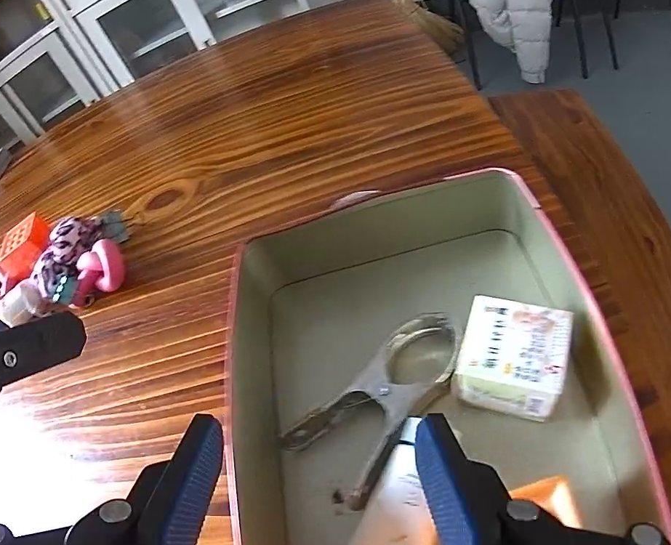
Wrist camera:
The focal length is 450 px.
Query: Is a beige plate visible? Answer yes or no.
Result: no
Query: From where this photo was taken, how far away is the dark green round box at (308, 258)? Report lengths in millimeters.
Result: no dark green round box in view
Query: Please give distance of the container at (479, 220) from pixel (174, 200). Report lengths in millimeters.
Result: 299 mm
Query: Check whether the camera can see a metal clamp. Answer yes or no.
Result: yes
Query: What distance separates the small box at (515, 357) from the camera? Report lengths in millimeters.
Result: 191 mm
